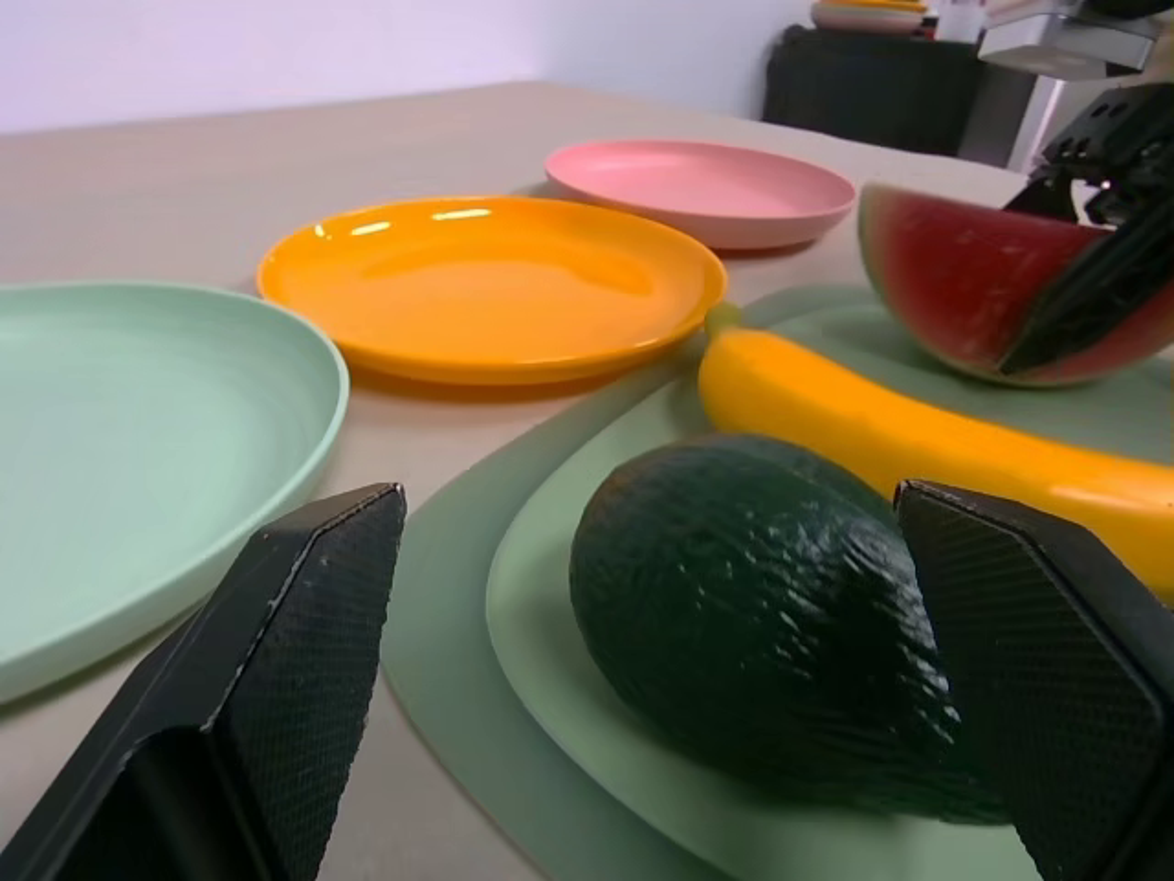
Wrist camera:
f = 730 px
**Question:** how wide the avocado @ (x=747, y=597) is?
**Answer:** ~4.4 cm

